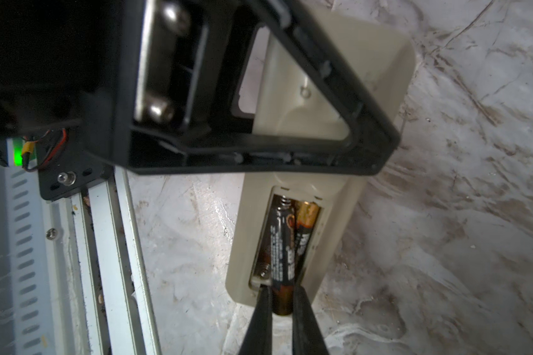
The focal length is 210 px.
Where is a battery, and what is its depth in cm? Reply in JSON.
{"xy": [282, 221], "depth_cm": 8.7}
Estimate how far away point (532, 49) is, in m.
0.192
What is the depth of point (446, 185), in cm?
17.8
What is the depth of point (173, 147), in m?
0.063
